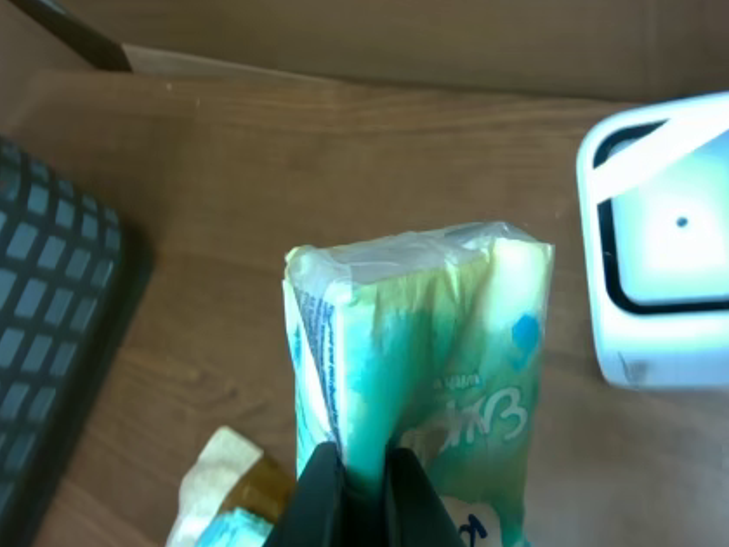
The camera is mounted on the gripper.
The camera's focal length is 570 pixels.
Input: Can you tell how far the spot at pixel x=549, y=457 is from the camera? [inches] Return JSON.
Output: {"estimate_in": 11.9}
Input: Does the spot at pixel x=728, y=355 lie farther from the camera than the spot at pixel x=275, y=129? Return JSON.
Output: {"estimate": false}
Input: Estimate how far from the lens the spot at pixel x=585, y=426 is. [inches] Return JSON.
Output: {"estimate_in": 11.8}
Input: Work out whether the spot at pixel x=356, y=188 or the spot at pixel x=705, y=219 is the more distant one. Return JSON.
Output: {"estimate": "spot at pixel x=356, y=188"}
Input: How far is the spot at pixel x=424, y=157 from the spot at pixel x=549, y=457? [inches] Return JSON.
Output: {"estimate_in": 8.7}
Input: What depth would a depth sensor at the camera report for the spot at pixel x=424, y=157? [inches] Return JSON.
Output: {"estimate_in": 16.2}
